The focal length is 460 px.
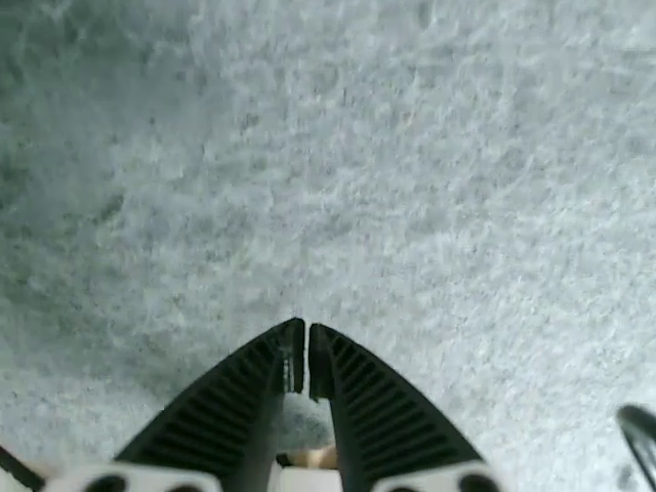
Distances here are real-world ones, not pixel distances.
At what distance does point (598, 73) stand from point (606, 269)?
0.291 ft

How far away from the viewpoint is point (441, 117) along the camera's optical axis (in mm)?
191

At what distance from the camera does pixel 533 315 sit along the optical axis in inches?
8.99

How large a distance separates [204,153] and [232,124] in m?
0.018

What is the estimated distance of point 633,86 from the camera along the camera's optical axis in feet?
0.603

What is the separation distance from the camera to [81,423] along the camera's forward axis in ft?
0.866

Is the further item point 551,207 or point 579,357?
point 579,357

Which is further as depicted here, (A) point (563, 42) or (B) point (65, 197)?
(B) point (65, 197)

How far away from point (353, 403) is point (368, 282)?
0.415ft

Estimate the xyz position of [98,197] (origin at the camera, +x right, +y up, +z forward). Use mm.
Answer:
(-108, 22, 208)

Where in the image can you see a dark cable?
(641, 425)

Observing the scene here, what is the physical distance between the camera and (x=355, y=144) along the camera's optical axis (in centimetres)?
19.6

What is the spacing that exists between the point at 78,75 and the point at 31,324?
0.129 metres

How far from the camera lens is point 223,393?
9.6cm

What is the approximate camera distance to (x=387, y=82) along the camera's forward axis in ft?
0.610

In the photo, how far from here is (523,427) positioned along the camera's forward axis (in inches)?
10.22

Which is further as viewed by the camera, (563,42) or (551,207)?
(551,207)

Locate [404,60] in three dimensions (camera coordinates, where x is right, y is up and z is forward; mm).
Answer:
(25, 73, 183)
